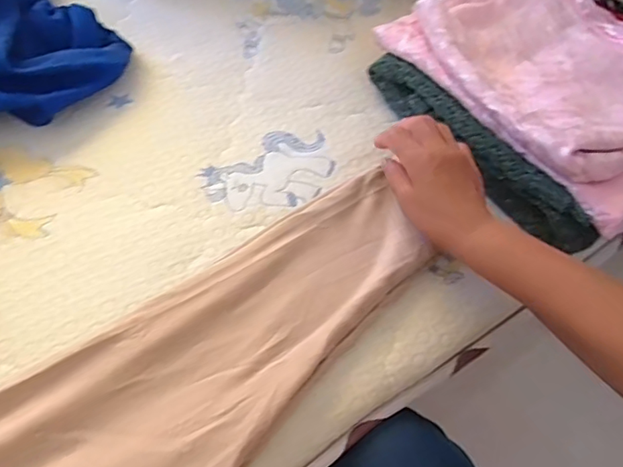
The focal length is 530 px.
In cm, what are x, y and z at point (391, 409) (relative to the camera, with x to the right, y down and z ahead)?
(6.5, 14.2, 43.8)

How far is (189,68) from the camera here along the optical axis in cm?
61.8

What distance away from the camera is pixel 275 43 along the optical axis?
0.648 m

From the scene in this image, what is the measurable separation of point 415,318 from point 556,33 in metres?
0.355

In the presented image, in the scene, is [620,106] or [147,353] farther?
[620,106]

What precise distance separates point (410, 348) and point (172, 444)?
7.88 inches

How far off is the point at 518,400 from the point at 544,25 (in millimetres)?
692

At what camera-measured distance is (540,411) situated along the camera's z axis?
3.164 ft

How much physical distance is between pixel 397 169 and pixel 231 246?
0.169 meters

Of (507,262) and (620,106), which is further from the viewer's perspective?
(620,106)

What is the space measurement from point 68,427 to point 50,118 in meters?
0.325

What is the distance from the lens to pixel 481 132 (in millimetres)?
500

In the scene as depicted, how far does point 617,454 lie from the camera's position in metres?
0.893

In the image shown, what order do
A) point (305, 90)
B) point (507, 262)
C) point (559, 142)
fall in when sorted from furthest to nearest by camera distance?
point (305, 90)
point (559, 142)
point (507, 262)

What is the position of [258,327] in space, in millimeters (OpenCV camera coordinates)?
(-44, 76, 441)

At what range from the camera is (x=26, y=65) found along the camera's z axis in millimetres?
526

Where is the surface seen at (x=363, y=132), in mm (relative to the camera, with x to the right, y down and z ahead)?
(57, -113, 574)

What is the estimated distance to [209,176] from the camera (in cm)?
53.4

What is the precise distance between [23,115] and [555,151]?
0.533 meters

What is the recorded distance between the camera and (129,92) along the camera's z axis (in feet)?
1.935

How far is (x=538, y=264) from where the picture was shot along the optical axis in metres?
0.392

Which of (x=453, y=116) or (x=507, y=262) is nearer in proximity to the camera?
(x=507, y=262)

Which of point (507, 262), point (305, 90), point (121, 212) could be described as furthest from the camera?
point (305, 90)
